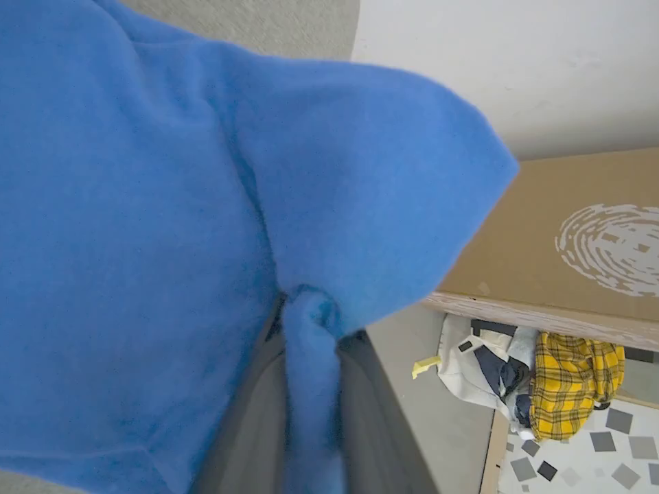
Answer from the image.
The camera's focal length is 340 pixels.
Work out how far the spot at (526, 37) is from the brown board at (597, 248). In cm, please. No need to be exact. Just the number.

29

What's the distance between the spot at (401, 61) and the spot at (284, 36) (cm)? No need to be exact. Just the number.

33

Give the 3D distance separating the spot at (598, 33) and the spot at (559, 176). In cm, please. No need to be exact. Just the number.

19

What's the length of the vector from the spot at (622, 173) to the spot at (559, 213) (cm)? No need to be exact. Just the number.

9

